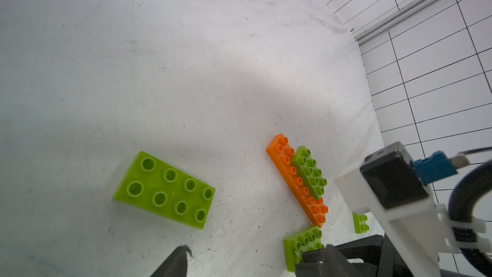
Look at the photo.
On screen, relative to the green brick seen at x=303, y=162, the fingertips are lower.
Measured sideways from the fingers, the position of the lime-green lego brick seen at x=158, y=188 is 0.059 meters to the left.
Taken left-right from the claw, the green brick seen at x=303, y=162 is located 0.072 meters to the right.
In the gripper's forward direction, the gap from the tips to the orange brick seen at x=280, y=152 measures 0.134 meters.
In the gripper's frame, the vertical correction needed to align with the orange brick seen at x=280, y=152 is 0.021 meters down.
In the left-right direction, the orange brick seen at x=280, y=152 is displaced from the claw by 0.042 meters to the right.
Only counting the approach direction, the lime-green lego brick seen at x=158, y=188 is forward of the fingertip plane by 0.040 meters.
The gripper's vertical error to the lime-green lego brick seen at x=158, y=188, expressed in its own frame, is 0.005 meters up.
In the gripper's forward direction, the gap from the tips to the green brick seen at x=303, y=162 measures 0.138 meters.
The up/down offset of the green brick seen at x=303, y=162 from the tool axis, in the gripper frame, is 0.037 meters down.
